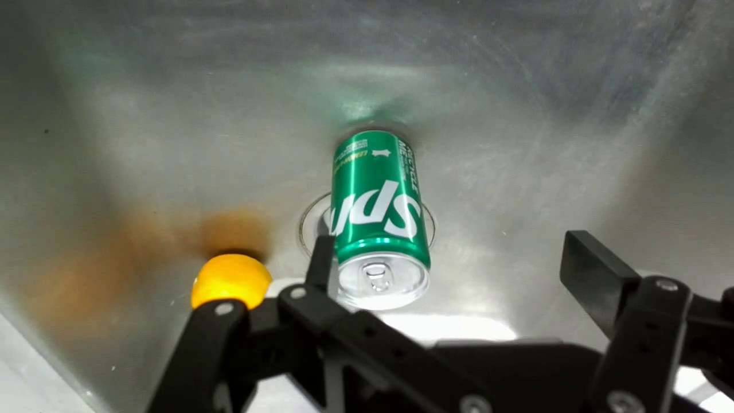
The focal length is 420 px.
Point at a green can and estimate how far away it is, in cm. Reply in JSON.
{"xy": [375, 218], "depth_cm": 22.2}
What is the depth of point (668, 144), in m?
0.25
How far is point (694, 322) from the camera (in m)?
0.11
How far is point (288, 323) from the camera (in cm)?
10.8
